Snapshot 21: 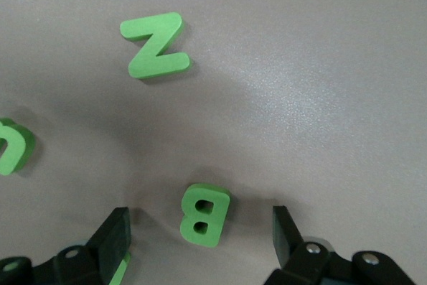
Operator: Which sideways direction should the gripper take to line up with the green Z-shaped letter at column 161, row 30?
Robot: left
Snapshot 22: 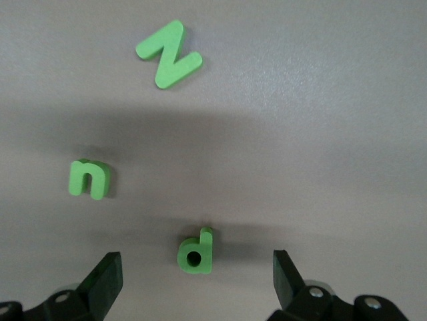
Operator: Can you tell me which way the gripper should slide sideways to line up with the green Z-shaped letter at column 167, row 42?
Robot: left
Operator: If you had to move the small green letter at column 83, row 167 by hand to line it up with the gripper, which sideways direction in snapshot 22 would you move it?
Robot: right
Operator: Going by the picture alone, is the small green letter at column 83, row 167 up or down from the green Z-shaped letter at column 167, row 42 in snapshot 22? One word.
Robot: down
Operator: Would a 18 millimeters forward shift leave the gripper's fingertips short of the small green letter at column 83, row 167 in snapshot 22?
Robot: nope
